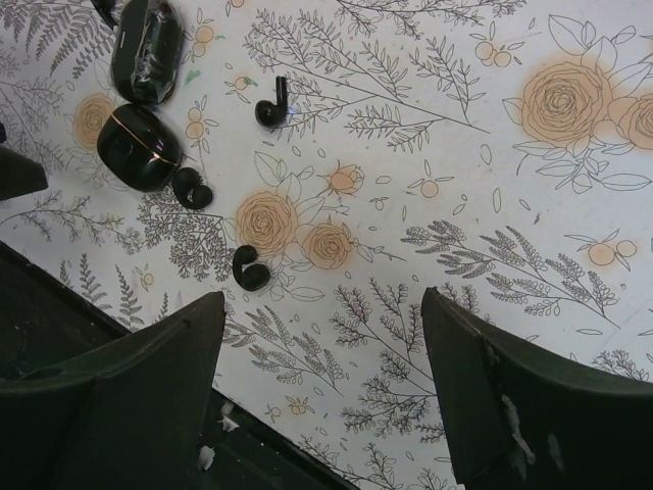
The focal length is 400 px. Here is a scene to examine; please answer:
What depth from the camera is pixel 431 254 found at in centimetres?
21.7

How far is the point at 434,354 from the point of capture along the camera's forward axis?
135 mm

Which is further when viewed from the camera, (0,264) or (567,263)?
(0,264)

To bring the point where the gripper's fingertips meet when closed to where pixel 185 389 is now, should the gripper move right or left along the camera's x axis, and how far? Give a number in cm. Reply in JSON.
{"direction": "left", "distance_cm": 3.7}

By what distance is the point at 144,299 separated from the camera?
267 mm

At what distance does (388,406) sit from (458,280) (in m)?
0.081

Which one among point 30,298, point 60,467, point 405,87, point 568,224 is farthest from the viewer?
point 30,298

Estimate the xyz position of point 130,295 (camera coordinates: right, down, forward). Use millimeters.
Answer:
(-133, 31, 269)

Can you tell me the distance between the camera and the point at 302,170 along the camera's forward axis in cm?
23.6

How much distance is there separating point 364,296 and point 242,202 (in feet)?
0.308

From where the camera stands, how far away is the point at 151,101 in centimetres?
24.9

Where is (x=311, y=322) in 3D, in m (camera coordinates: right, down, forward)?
(-0.009, 0.042, 0.235)

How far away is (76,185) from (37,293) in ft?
0.290

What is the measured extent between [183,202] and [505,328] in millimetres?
202

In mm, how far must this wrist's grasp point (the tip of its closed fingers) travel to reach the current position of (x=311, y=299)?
87

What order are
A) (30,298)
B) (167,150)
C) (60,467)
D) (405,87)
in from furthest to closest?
1. (30,298)
2. (167,150)
3. (405,87)
4. (60,467)

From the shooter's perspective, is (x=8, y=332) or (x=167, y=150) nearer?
(x=167, y=150)

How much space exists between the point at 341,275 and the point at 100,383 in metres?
0.168

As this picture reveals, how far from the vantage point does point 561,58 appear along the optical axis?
0.199 m

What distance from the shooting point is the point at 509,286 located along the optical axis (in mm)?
207

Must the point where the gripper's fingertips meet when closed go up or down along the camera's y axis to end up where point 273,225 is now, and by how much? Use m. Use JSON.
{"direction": "up", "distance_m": 0.034}

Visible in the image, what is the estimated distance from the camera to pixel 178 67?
0.848ft

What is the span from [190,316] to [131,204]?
18.7cm

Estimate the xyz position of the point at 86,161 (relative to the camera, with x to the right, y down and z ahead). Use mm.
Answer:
(-169, -62, 279)

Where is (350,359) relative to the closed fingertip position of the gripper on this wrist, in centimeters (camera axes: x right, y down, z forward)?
(1.5, 4.4, 8.0)

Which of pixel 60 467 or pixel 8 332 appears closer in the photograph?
pixel 60 467

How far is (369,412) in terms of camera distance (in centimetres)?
22.6
